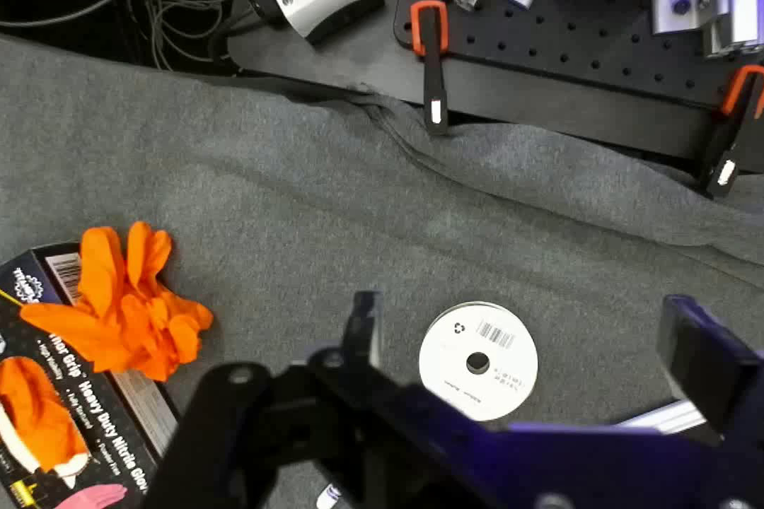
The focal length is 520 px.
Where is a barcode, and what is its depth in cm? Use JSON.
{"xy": [489, 331], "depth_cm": 44.3}
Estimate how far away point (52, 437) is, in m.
0.425
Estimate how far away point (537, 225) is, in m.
0.450
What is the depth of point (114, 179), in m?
0.471
